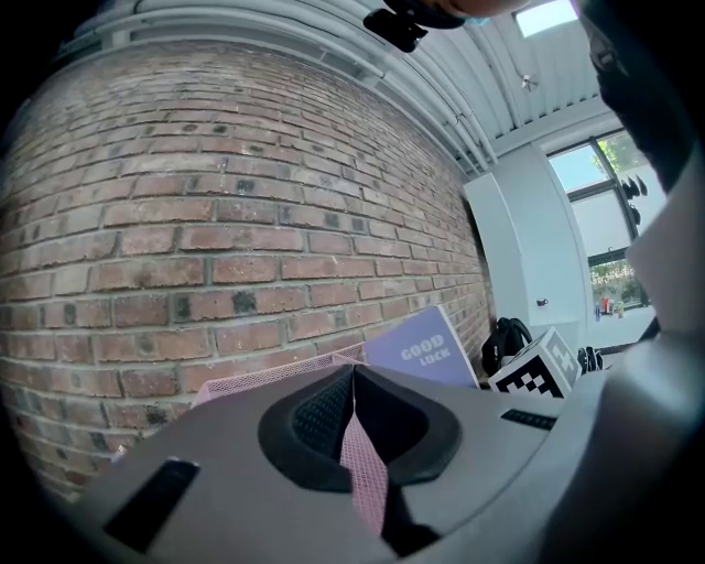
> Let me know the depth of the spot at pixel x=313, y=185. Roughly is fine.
Approx. 370mm
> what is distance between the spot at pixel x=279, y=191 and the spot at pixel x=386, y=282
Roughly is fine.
Approx. 349mm
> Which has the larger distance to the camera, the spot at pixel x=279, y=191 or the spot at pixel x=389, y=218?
The spot at pixel x=389, y=218
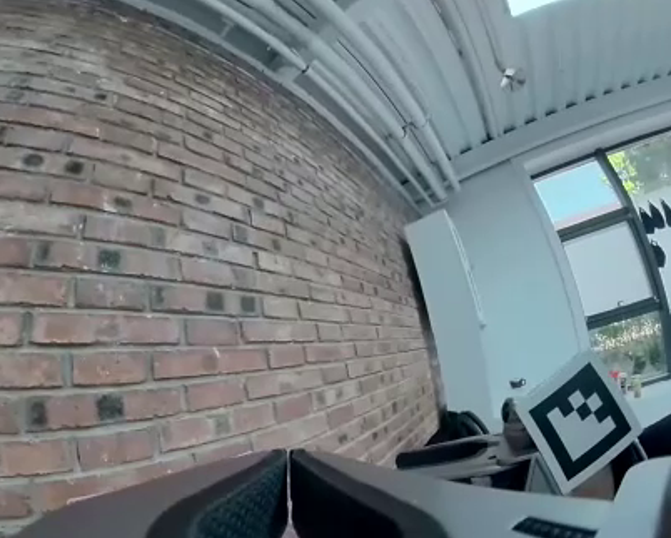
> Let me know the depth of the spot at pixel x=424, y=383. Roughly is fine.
Approx. 1213mm
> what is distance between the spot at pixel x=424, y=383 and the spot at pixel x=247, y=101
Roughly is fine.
Approx. 1489mm
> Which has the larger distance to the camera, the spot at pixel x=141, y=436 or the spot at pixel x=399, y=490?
The spot at pixel x=141, y=436
